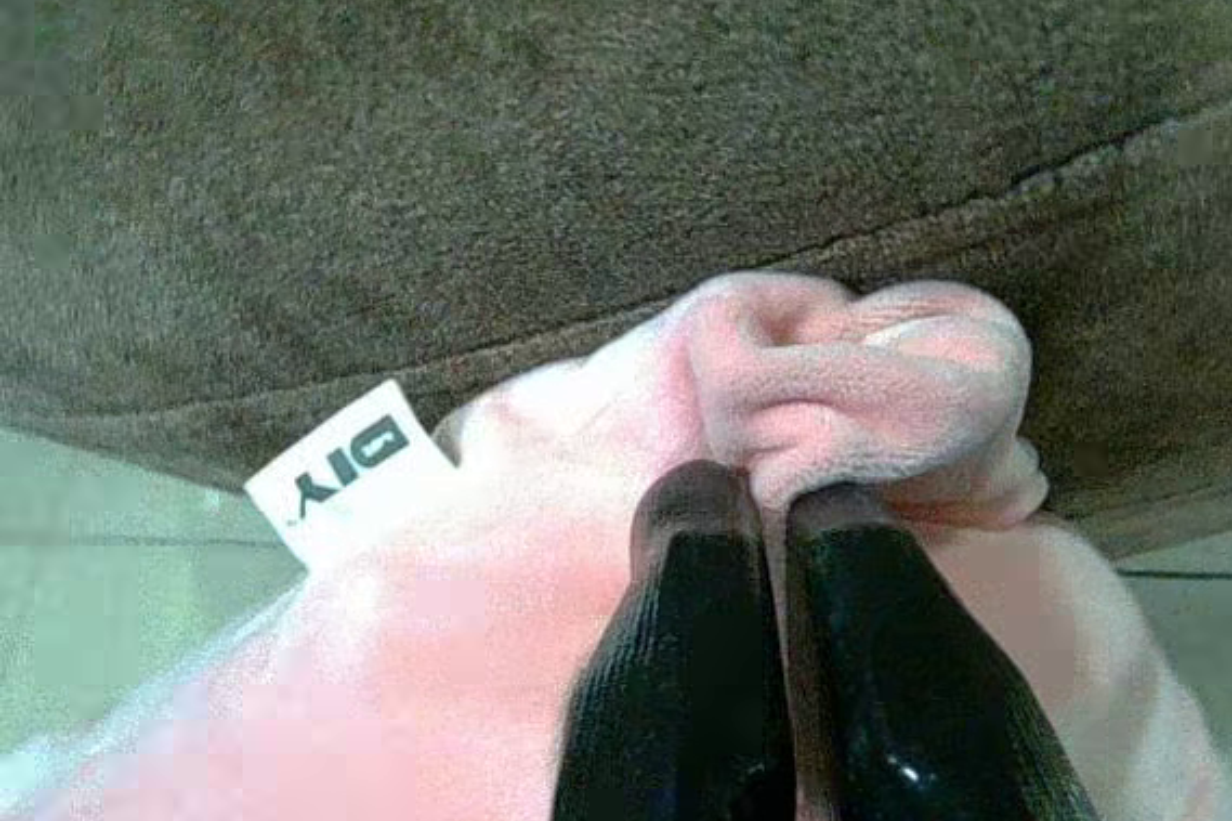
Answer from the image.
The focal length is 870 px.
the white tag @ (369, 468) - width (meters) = 0.026
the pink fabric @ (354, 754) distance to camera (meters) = 0.112
